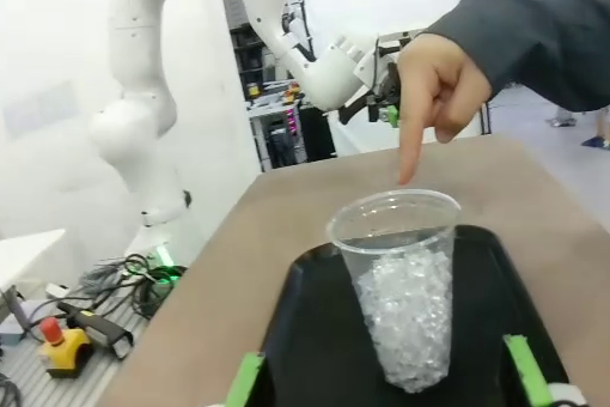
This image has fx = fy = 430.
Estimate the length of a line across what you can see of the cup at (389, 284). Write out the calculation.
Actual size ≈ 14.7 cm
Edge pixels: (384, 374), (395, 190)
Apparent size = sqrt((395 - 384)^2 + (374 - 190)^2) = 184 px
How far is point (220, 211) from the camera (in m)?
1.956
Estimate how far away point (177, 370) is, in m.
0.401
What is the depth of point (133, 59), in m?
0.688
